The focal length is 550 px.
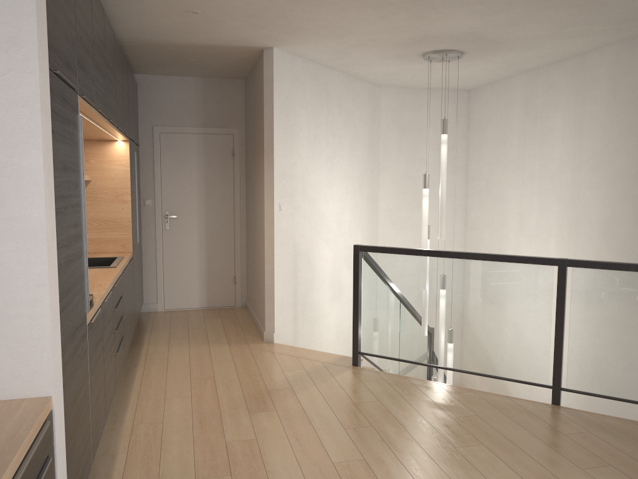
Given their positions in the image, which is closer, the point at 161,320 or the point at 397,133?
the point at 161,320

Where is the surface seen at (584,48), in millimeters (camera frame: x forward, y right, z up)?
(4945, 2378, 1704)

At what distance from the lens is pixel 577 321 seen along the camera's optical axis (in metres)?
3.66

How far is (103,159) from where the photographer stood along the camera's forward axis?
16.5 feet

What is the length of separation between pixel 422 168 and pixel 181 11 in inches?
157

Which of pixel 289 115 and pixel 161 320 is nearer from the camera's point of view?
pixel 289 115

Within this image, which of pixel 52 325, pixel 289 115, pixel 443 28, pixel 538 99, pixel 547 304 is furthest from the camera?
pixel 538 99

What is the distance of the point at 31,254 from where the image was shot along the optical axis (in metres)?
1.87

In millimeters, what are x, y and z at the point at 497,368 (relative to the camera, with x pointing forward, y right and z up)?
(3966, 1281, -928)

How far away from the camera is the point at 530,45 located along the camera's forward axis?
4.82 m

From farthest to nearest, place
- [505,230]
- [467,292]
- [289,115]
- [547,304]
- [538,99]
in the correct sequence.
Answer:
[505,230] → [538,99] → [289,115] → [467,292] → [547,304]

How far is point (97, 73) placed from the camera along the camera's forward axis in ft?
10.4

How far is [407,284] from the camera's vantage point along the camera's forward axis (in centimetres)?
427

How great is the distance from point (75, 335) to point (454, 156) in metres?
5.78

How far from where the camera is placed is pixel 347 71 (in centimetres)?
597

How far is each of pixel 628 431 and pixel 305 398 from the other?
80.3 inches

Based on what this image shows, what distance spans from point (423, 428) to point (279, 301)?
7.13 feet

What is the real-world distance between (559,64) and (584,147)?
93 centimetres

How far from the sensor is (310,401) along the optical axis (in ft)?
12.5

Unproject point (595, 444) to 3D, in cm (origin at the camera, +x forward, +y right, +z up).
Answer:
(319, 160, -118)

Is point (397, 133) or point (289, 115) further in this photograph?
point (397, 133)

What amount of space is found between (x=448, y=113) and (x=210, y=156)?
10.1 ft

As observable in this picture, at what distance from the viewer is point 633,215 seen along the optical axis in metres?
4.60
